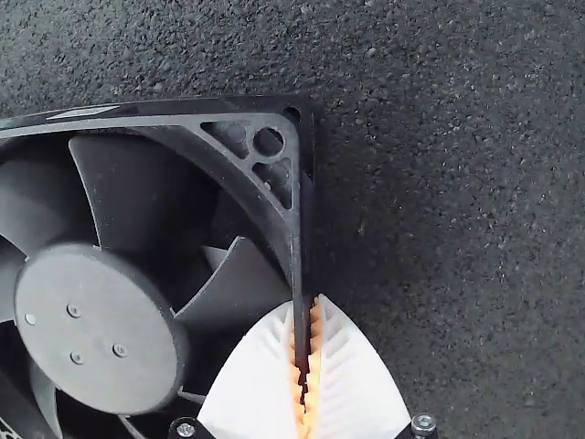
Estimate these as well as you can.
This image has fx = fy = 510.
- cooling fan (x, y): (x=91, y=338)
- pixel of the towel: Can't see any towel.
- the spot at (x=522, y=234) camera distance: 110 mm.
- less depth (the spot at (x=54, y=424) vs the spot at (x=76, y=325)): The spot at (x=76, y=325).
